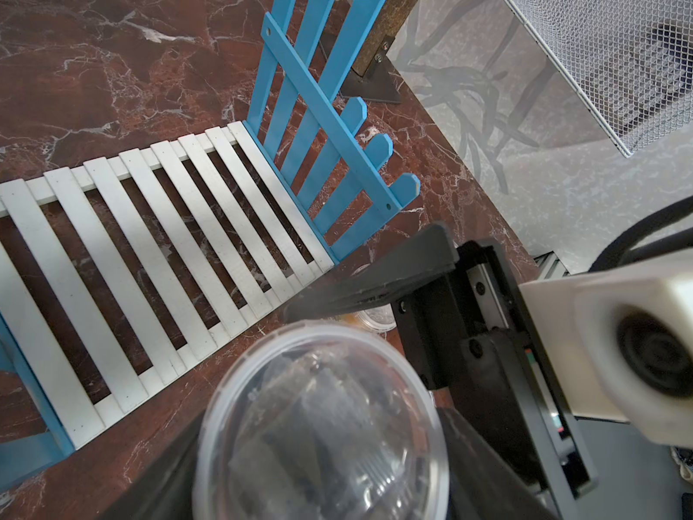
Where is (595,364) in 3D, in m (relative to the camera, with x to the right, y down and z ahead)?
(0.074, 0.029, 0.092)

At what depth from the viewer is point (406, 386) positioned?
90 mm

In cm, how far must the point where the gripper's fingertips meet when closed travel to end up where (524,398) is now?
7.8

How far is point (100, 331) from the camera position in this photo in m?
0.225

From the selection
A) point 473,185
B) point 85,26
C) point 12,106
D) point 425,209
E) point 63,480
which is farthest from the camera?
point 473,185

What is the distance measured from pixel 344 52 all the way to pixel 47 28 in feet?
1.170

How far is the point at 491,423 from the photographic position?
0.130 metres

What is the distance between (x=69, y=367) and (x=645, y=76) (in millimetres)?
692

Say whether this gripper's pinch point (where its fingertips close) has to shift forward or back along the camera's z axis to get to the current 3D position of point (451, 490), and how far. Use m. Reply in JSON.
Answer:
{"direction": "back", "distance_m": 0.017}

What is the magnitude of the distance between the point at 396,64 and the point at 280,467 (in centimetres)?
78.1

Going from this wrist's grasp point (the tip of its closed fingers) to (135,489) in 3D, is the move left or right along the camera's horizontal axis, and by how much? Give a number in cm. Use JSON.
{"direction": "left", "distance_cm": 3.8}

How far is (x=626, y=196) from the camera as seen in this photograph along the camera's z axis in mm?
534

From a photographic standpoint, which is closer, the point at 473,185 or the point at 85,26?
the point at 85,26

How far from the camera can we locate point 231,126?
352 mm

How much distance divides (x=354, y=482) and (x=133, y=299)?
25.0cm

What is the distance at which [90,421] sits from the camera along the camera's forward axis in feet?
0.672

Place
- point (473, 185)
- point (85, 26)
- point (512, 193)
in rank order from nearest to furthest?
point (85, 26)
point (473, 185)
point (512, 193)

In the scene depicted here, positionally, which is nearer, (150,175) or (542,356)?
(542,356)

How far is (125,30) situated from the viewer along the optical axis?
0.350m

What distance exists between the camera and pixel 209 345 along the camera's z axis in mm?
261

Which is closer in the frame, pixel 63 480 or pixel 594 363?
pixel 594 363

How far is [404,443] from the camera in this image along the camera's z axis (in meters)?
0.087

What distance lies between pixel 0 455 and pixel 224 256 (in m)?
0.192

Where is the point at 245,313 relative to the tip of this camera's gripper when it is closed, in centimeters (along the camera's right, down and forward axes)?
(-9.5, 0.1, 19.3)

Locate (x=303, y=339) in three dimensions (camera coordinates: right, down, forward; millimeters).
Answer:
(-13, 23, 89)

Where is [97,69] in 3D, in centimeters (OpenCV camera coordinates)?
(-28.9, -20.7, 31.6)

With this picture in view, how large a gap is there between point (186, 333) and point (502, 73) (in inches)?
26.22
